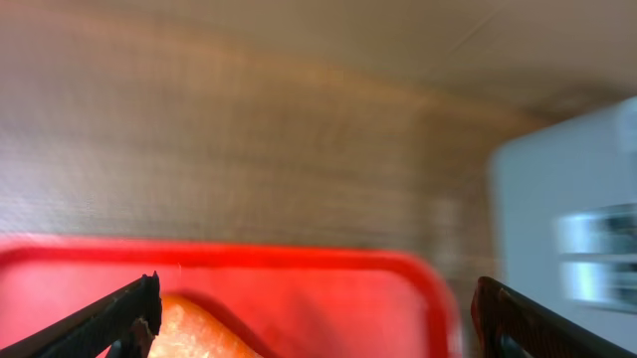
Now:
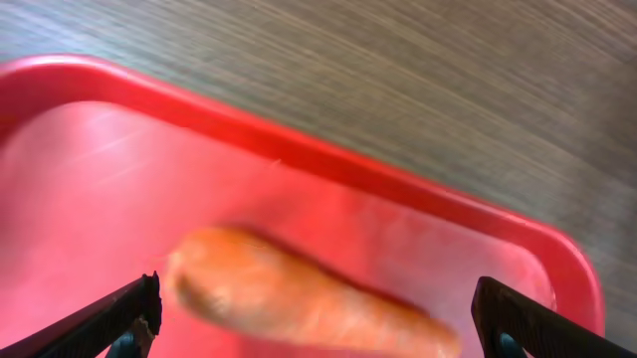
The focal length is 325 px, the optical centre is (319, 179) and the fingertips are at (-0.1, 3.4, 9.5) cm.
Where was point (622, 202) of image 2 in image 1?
[451, 212]
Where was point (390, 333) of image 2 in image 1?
out of view
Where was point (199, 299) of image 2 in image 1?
out of view
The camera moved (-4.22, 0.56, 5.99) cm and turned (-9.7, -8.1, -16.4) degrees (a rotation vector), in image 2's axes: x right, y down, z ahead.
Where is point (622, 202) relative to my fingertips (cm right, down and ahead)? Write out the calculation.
Same point in image 1: (451, 212)
Lens distortion: small
Corrected for the turn = (451, 212) rotated by (9.7, 8.1, 16.4) degrees = (497, 203)
Shift in x = 497 - 622 = -125 px
Pixels from centre = 497 - 319 = 178 px
Depth = (focal length × move right - pixels from centre × move ahead) / shift = (325 × (-4.22) - 178 × 5.99) / (-125) = (-1371.5 - 1066.22) / (-125) = -2437.72 / (-125) = 19.5 cm
Right of the camera ≈ 18.5 cm
Down from the camera ≈ 1.4 cm
Offset = (right, down, depth) - fingertips = (18.5, 1.4, 19.5) - (-0.1, 3.4, 9.5) = (18.6, -2.0, 10.0) cm
Would closing now pinch that exact spot? no
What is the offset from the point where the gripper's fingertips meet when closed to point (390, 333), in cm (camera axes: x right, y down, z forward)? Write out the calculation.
Same point in image 1: out of view, so can't triangulate
Estimated depth ≈ 13.9 cm
Right of the camera = (x - centre x) × depth / focal length = (390 - 319) × 13.9 / 325 = 3.0 cm
Down from the camera = (y - centre y) × depth / focal length = (333 - 179) × 13.9 / 325 = 6.6 cm
Offset = (right, down, depth) - fingertips = (3.0, 6.6, 13.9) - (-0.1, 3.4, 9.5) = (3.1, 3.2, 4.4) cm
Would closing now pinch that exact spot? no
